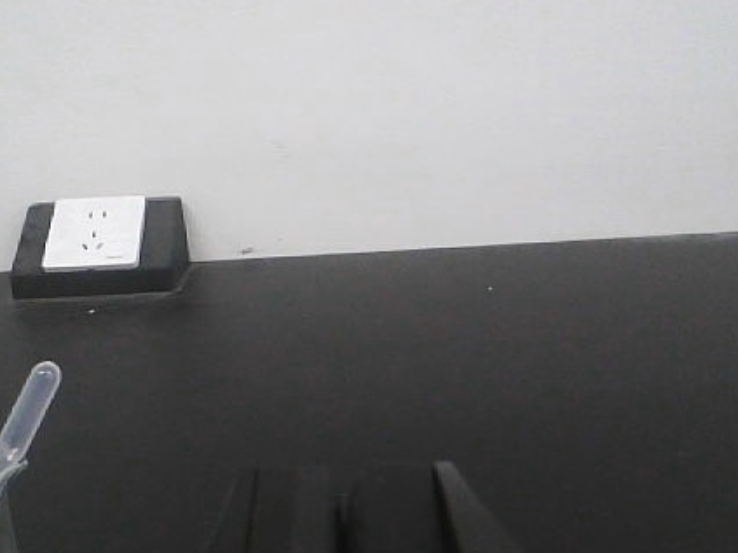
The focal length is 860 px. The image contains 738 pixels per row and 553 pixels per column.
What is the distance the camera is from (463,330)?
0.65 m

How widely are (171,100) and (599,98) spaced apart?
0.40 m

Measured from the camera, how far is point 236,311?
2.342ft

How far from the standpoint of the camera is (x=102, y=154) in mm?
822

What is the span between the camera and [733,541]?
39.9 cm

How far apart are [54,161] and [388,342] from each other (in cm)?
40.0

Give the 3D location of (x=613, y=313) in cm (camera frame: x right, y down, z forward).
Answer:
(18.8, 2.9, 67.0)

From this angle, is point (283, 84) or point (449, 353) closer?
point (449, 353)

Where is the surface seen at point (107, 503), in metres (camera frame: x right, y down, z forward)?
(-0.138, 0.120, 0.448)

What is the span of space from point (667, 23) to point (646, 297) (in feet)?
0.90

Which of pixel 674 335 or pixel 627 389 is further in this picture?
pixel 674 335

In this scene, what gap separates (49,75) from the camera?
79.9cm

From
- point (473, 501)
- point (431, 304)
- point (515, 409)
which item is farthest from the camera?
point (431, 304)

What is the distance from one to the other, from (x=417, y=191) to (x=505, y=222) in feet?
0.30

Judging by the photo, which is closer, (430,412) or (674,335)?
(430,412)

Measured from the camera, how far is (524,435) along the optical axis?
49.8cm

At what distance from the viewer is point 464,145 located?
83.2 centimetres

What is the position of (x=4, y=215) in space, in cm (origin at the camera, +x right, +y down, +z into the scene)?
(-35.7, -6.0, 83.7)

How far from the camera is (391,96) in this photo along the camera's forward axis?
32.08 inches

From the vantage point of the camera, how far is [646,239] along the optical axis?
0.85 m

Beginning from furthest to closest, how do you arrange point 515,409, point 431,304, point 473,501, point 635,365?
point 431,304, point 635,365, point 515,409, point 473,501

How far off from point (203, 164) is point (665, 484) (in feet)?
1.77

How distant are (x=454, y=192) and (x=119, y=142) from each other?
0.33m
